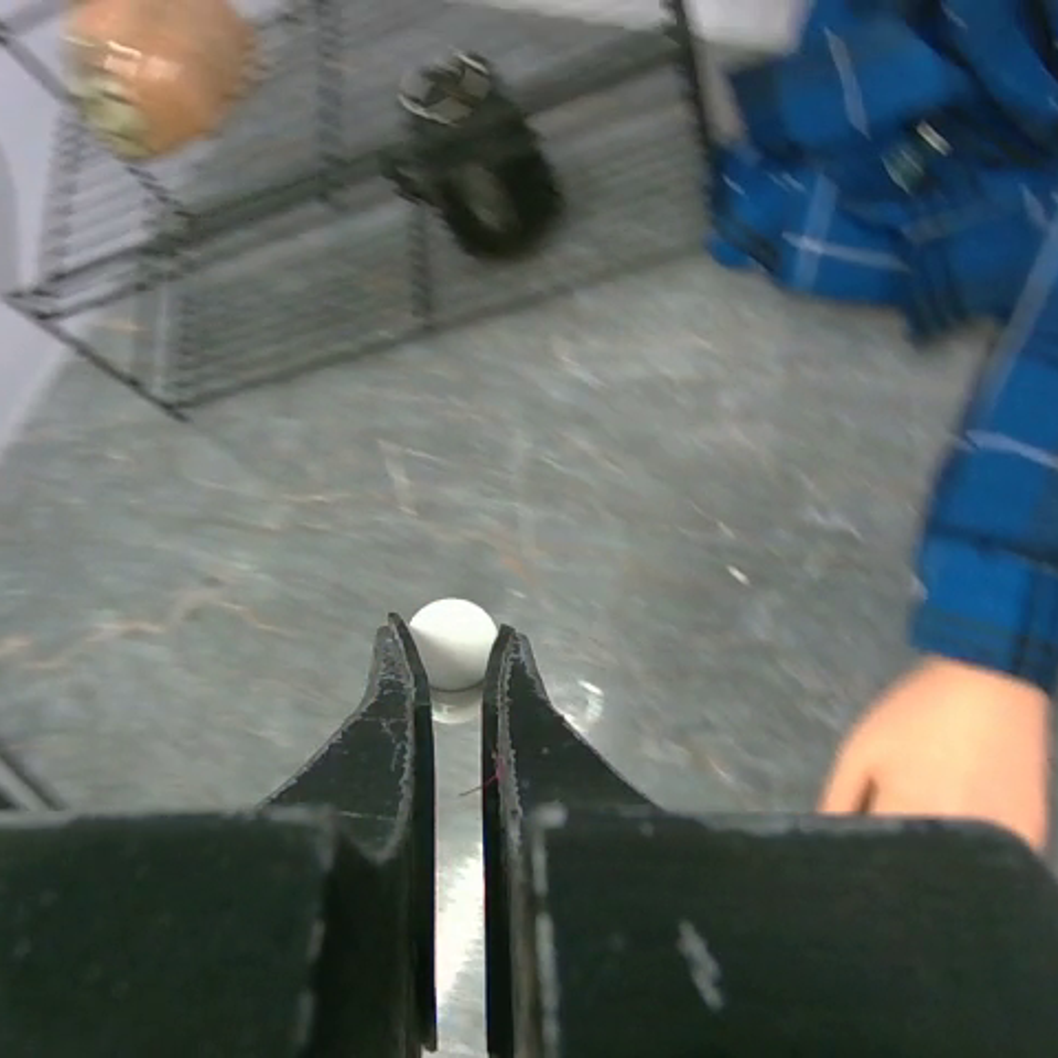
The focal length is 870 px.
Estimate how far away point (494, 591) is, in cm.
53.4
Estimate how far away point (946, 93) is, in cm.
42.0
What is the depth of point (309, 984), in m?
0.035
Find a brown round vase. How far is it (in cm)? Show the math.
Position in the image: (162, 67)
Edge pixels: (71, 79), (250, 79)
Apparent size = 250 - 71 = 179 px
Physical size: about 11.2 cm
Distance = focal length * physical size / apparent size = 870 * 11.2 / 179 = 54.4 cm
